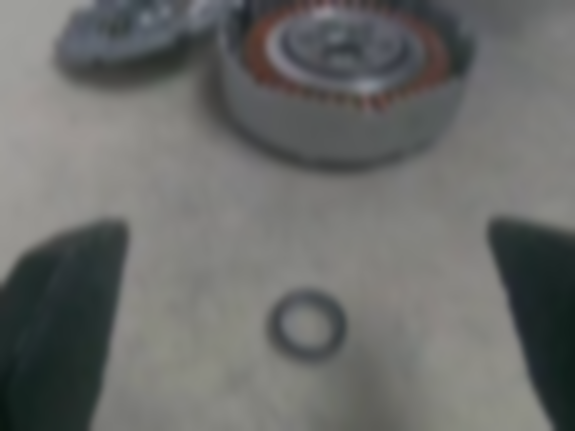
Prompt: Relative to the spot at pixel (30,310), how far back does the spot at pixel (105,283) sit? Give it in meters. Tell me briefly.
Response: by 0.023 metres

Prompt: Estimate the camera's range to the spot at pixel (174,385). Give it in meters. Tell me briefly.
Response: About 0.132 metres.

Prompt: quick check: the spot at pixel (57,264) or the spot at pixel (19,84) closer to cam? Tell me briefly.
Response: Going with the spot at pixel (57,264).

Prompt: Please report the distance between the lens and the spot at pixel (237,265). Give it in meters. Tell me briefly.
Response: I'd say 0.157 metres.

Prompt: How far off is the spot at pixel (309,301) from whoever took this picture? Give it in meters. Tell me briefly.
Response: It's about 0.148 metres away.

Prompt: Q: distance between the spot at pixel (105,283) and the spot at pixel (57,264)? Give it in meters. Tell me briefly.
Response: About 0.016 metres, straight-line.

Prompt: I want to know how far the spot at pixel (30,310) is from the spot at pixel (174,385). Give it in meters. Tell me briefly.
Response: Estimated: 0.074 metres.

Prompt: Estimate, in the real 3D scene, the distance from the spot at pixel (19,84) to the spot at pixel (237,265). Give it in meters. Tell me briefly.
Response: Close to 0.135 metres.

